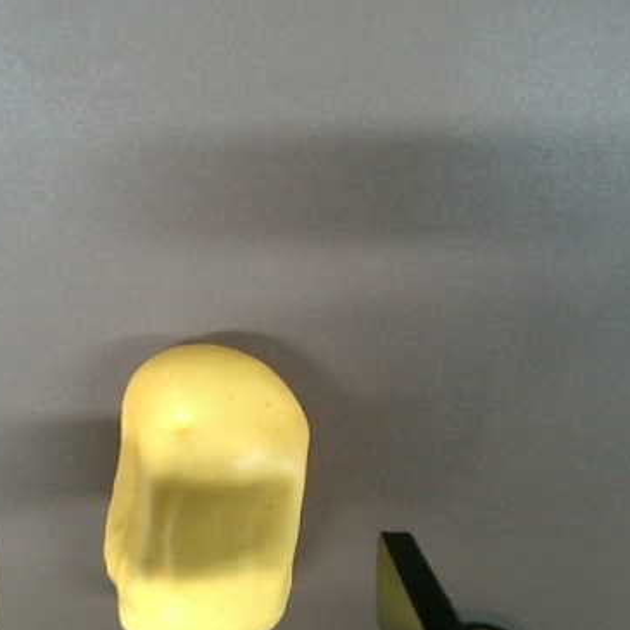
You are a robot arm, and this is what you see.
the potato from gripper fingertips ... 1.8 cm
